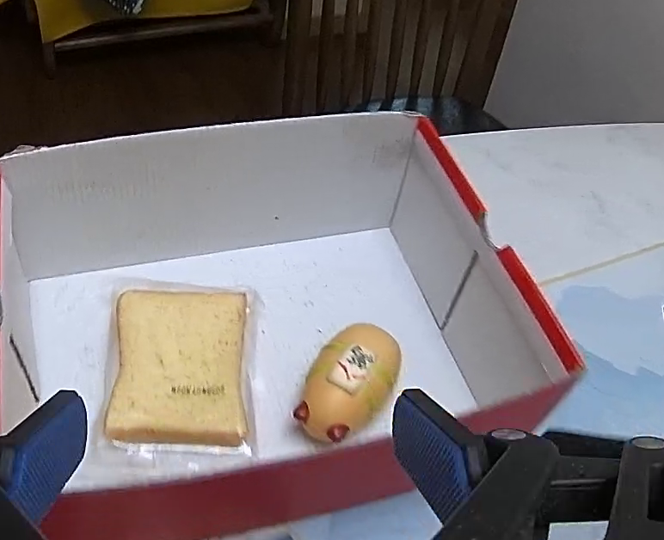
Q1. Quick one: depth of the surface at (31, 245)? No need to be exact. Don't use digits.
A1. thirty-eight centimetres

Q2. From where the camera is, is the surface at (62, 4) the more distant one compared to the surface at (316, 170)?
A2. yes

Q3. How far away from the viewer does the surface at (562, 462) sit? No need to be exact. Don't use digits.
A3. ten centimetres

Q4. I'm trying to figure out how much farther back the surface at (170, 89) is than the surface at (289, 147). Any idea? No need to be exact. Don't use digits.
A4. one hundred thirty-seven centimetres

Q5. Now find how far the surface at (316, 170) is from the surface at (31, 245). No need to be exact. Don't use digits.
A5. nineteen centimetres

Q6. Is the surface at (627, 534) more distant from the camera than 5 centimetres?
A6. yes

